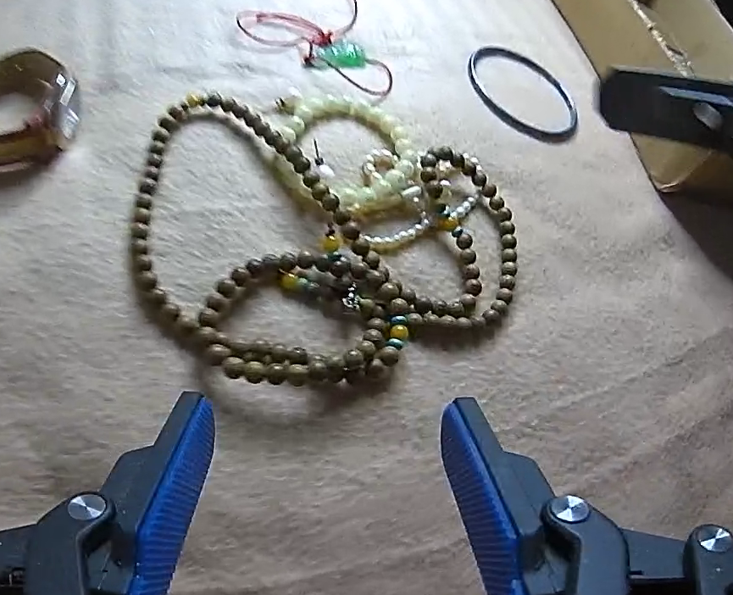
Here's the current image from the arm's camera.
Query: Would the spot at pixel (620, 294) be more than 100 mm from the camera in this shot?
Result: yes
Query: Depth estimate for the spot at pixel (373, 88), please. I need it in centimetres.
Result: 23.8 cm
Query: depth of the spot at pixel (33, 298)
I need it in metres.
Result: 0.151 m
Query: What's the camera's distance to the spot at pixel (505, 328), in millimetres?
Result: 203 mm
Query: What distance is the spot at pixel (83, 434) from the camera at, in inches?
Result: 5.5 in
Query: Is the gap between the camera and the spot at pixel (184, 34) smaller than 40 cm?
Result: yes
